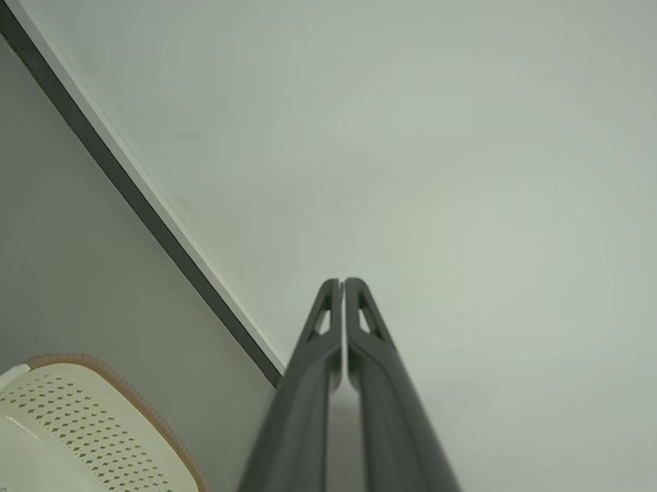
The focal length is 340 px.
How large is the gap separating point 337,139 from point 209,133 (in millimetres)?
216

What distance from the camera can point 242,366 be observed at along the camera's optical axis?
796 millimetres

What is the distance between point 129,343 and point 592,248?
819 mm

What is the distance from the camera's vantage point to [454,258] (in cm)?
63.5

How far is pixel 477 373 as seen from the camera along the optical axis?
76.6 cm

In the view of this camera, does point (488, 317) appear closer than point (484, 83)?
No

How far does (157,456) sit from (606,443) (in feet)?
3.448

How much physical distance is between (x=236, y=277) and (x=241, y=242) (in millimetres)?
89

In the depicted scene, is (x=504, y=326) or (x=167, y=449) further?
(x=504, y=326)

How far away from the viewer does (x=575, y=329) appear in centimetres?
67.1

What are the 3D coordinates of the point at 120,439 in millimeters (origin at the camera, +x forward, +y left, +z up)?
(412, 260, -242)

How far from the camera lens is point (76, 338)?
1.632 feet

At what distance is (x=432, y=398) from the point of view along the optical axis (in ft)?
2.706

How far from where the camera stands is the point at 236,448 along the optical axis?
692 millimetres

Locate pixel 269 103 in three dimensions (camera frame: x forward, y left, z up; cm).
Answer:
(54.8, 9.3, 22.5)

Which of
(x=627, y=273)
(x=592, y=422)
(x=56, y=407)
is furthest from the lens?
(x=592, y=422)

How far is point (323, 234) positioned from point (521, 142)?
36.0cm

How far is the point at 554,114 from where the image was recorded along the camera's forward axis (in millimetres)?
500

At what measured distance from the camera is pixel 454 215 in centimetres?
59.5

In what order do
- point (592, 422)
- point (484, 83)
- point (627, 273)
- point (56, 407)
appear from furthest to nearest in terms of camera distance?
point (592, 422), point (627, 273), point (484, 83), point (56, 407)

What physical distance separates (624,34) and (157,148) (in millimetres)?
725

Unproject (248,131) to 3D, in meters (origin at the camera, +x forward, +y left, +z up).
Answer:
(0.573, 0.132, 0.189)

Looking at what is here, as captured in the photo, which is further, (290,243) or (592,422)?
(592,422)
